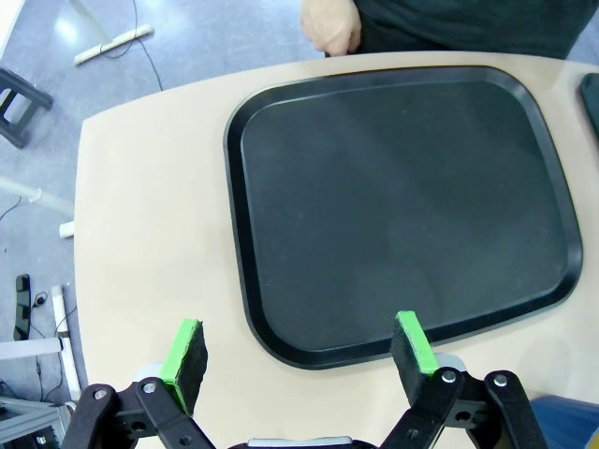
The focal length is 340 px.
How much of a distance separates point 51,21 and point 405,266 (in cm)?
271.4

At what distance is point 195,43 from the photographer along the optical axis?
4.501ft

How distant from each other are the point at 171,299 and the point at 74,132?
1.543 metres

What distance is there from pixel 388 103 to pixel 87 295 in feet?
1.202

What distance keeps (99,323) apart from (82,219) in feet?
0.372

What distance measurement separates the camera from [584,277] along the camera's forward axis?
272 millimetres

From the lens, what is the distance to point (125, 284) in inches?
11.82

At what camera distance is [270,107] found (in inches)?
12.64

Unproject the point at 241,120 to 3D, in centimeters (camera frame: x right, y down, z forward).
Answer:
(-5.6, -10.8, 31.5)

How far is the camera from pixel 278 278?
0.290 meters

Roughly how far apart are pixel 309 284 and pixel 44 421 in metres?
1.362

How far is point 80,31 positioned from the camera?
4.919 ft

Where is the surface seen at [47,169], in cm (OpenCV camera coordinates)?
(-125.1, -30.5, 133.1)

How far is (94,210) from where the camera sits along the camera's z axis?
31.7 cm

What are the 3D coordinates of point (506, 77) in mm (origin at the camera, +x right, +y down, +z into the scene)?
(236, -175, 306)

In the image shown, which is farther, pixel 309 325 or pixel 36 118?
pixel 36 118

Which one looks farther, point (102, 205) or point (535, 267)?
point (102, 205)

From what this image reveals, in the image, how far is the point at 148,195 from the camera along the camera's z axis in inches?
12.41

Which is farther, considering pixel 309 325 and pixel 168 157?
pixel 168 157

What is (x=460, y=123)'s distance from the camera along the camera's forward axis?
30.7 cm

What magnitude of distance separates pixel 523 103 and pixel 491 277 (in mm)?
205
